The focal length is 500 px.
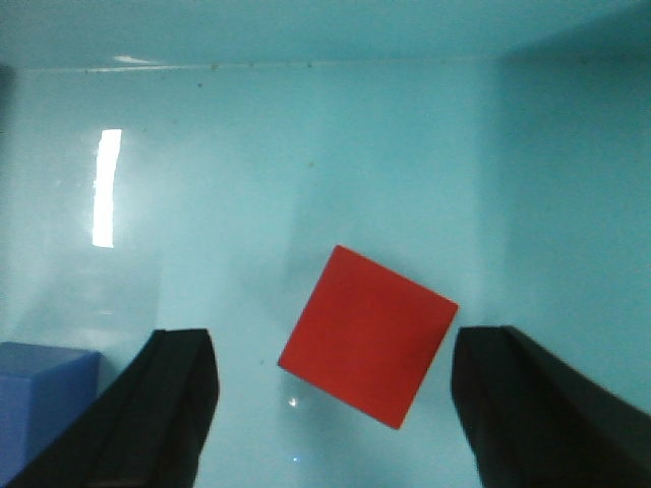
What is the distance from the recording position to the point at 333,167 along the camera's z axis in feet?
0.555

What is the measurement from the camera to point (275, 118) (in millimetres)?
172

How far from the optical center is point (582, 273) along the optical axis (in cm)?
16.0

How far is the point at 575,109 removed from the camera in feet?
0.537

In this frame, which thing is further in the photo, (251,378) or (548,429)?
(251,378)

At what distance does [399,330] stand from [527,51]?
10.0 cm

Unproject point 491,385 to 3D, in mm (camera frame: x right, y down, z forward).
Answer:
(30, 29, 91)

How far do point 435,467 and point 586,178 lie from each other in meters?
0.103

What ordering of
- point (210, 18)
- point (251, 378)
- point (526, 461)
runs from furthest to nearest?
point (251, 378), point (210, 18), point (526, 461)

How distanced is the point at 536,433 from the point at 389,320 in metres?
0.055

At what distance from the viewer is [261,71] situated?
0.175 metres

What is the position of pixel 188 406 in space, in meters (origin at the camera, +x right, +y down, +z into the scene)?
(-0.025, 0.033, 0.093)

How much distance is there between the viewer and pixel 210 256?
17.1 centimetres

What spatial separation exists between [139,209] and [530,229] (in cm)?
13.0

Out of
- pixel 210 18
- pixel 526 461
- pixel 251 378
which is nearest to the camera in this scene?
pixel 526 461

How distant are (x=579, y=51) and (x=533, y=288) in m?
0.077

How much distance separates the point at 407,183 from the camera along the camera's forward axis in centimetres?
16.6

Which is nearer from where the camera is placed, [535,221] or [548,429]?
[548,429]

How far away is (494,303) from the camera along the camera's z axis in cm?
16.1

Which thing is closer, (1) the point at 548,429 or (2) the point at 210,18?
(1) the point at 548,429

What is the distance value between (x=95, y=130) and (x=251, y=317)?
3.39 inches

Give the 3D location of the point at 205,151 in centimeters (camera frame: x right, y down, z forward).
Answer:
(-4.1, -2.6, 17.4)

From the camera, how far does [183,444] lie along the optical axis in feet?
0.288
